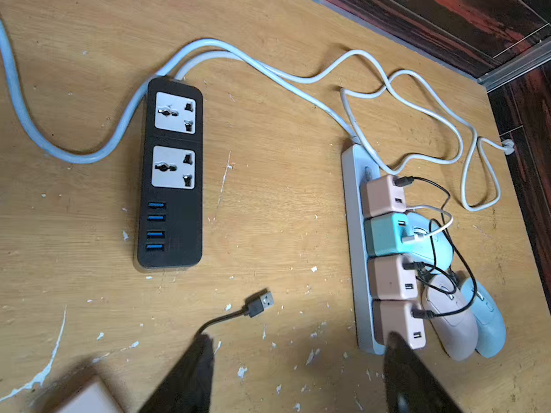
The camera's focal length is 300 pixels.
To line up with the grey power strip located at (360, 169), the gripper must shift right.
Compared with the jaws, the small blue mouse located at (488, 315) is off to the right.
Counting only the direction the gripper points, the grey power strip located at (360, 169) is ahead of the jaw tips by 0.279 m.
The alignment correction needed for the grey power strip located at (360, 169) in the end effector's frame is 0.086 m right and 0.074 m down.
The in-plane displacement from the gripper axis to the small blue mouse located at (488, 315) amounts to 0.272 m right and 0.261 m down.
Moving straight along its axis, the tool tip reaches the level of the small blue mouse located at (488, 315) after 0.229 m.
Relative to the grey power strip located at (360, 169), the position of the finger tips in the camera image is lower.
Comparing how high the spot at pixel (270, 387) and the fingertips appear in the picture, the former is lower.
